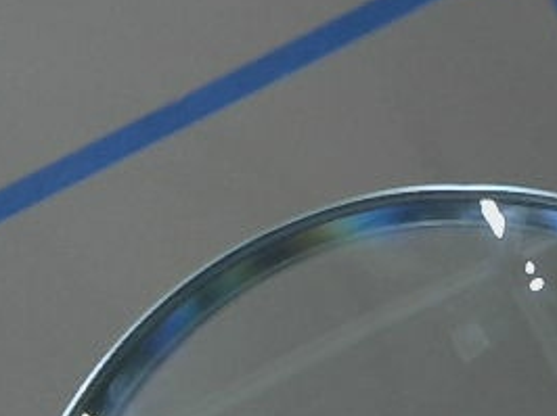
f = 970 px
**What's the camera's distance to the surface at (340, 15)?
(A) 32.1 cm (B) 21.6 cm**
A

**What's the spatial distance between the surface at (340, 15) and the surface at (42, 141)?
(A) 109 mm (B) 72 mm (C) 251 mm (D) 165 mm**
A

